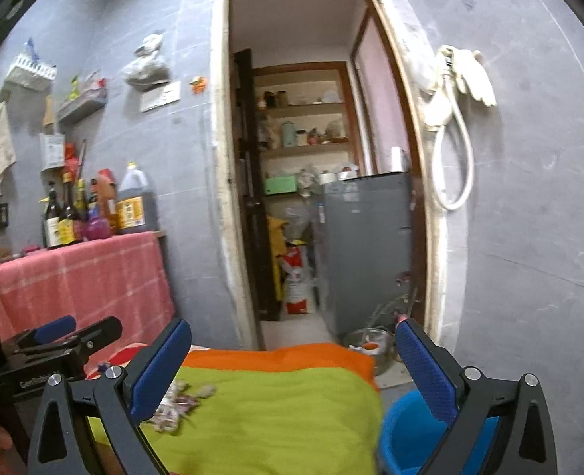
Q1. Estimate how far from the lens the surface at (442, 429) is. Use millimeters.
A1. Approx. 317 millimeters

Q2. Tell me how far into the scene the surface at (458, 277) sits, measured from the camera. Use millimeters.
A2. Approx. 757 millimeters

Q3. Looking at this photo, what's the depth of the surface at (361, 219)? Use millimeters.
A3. Approx. 1130 millimeters

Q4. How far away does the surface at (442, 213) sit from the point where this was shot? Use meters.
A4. Approx. 0.744 meters

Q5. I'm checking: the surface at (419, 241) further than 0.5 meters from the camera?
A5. Yes

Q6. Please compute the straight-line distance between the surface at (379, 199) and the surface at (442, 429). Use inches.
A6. Approx. 39.2 inches

